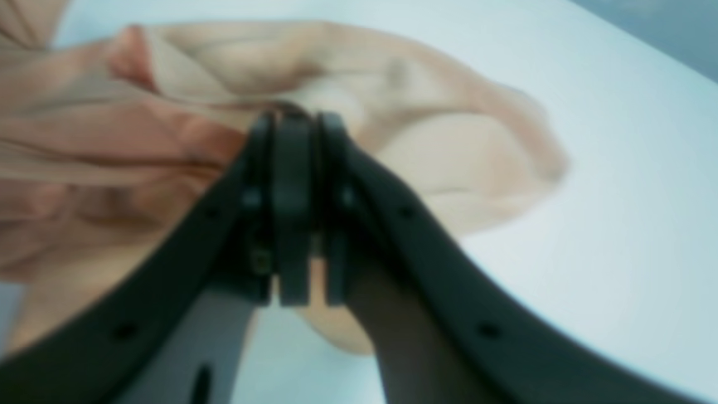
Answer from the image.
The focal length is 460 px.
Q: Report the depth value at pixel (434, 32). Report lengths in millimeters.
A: 366
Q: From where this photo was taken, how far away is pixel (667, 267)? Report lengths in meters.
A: 0.34
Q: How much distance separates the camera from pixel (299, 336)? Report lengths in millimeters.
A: 250
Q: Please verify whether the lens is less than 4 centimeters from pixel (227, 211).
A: nope
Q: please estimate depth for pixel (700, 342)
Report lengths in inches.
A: 13
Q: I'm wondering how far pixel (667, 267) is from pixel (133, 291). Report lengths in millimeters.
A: 369
